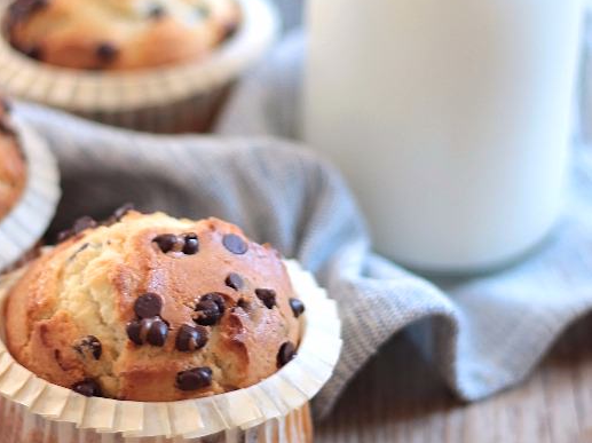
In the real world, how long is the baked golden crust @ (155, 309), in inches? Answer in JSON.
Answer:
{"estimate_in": 2.4}
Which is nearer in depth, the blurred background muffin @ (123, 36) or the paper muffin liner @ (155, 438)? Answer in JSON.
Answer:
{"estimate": "paper muffin liner"}
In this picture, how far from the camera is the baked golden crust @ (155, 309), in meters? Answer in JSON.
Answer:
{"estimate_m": 0.442}
